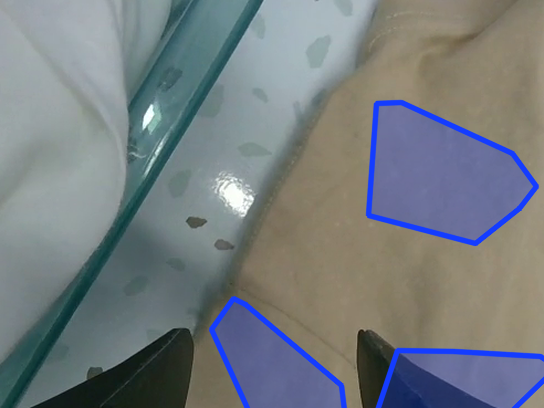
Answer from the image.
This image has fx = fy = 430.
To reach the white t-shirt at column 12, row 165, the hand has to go left.
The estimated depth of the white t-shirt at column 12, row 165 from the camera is 9.1 cm.
